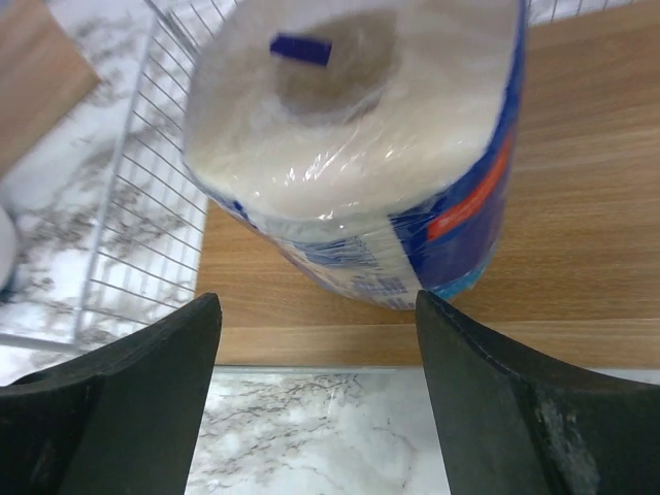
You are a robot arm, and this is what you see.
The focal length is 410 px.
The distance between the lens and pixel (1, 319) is 30.9 centimeters.
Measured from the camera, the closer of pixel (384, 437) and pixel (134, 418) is pixel (134, 418).
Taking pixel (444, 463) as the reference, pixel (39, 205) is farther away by 22.8 centimeters.
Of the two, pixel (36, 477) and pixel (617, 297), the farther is pixel (617, 297).
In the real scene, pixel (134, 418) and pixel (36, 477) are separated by 2.4 centimeters, point to point.
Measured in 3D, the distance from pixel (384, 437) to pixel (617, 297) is 12.2 centimeters.
